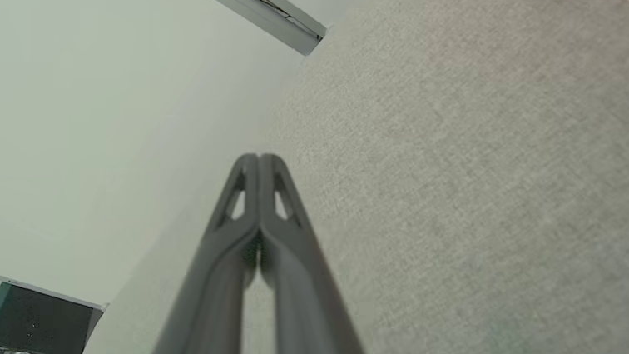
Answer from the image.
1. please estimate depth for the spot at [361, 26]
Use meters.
0.346 m
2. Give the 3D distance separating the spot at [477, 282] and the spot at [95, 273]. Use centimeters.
113.1 cm
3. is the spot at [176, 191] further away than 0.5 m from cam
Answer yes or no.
yes
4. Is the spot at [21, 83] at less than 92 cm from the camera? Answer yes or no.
yes
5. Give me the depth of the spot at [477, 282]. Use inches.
6.9 in
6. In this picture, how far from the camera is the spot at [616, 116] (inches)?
6.2 in
